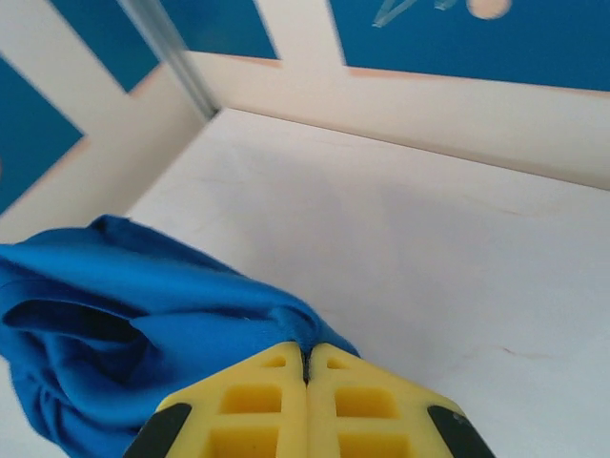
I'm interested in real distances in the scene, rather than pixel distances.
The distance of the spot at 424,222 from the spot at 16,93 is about 25.2 inches.
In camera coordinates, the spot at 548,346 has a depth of 14.4 inches.
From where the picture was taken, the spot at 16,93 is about 22.6 inches away.
